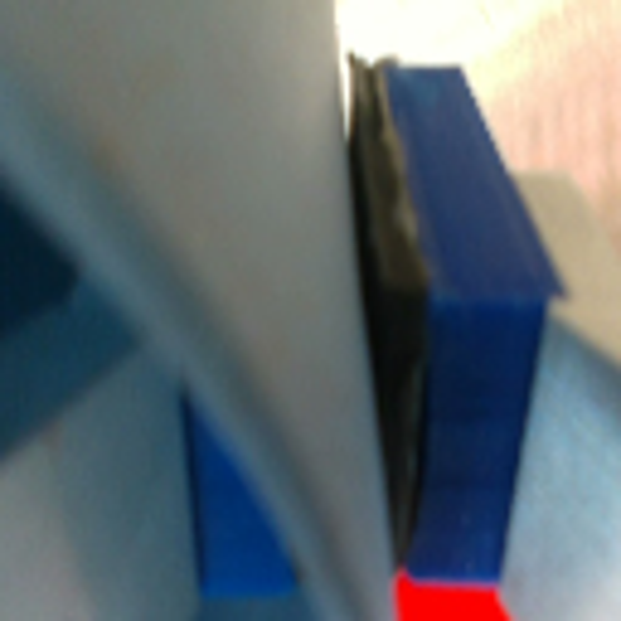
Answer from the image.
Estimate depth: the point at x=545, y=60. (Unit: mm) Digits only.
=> 169
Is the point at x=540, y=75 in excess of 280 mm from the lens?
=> no
